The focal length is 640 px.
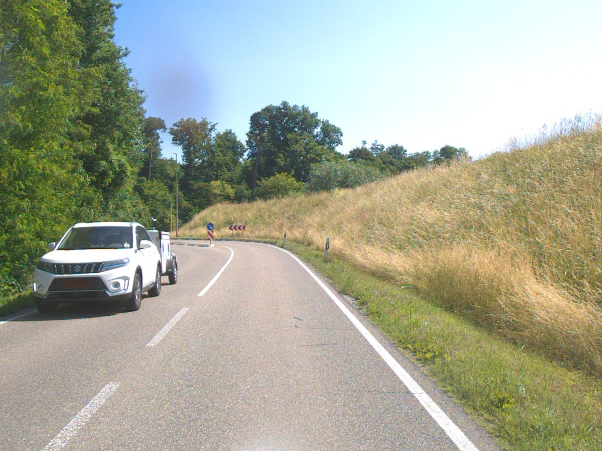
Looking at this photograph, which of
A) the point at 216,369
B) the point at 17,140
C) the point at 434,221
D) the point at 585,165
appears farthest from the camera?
the point at 434,221

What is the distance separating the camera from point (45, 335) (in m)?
8.99

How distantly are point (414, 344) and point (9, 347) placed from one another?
519 cm

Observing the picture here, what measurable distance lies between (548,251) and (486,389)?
663cm

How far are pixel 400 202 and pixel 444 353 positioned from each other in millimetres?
25975

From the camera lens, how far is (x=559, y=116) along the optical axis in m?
22.1

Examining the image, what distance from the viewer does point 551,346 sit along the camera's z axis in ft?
25.7

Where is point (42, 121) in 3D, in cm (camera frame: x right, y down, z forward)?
(-749, -287, 1835)

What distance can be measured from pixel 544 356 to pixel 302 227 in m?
45.9

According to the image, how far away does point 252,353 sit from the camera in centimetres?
759

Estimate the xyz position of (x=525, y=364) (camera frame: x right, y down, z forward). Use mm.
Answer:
(2225, 1311, 6348)

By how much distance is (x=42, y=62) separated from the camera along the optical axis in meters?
17.2

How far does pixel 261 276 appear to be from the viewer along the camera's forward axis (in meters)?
19.1

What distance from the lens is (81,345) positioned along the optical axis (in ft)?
26.5

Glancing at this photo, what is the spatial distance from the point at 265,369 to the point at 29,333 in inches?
170

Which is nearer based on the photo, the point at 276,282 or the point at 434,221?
the point at 276,282

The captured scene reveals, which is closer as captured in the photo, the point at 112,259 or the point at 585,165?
the point at 112,259

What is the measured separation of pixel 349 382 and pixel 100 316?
6.17m

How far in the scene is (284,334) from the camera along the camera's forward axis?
8934mm

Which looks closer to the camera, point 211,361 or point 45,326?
point 211,361

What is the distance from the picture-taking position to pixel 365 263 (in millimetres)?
20836

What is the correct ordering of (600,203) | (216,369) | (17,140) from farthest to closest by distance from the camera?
(17,140) → (600,203) → (216,369)

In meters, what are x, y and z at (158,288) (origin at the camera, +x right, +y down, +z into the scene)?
(-3.26, 1.37, 14.50)
